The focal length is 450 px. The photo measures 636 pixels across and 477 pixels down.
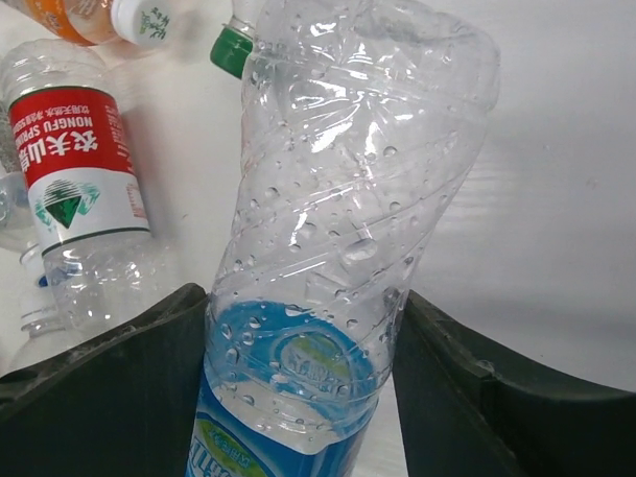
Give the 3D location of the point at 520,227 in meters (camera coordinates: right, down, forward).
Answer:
(0.093, -0.005, 0.209)

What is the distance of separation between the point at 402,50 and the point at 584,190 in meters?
0.116

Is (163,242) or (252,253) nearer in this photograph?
(252,253)

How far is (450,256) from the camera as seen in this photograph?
221 millimetres

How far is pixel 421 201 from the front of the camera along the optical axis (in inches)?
5.36

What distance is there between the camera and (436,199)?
14.3cm

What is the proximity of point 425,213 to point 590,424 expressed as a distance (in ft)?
0.317

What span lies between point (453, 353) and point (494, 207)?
141 mm

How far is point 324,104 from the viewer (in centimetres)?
13.8

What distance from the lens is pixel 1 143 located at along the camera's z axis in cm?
28.2

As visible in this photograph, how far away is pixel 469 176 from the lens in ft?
0.711

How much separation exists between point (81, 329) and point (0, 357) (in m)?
0.168

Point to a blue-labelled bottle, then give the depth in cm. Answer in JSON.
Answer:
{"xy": [336, 198], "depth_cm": 12.7}

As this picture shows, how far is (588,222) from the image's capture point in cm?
19.8

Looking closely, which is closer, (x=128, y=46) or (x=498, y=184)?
(x=498, y=184)

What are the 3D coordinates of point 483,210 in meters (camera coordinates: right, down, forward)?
(0.078, -0.013, 0.215)

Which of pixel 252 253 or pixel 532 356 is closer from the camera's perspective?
pixel 252 253

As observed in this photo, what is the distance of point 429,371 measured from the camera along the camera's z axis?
9.9cm
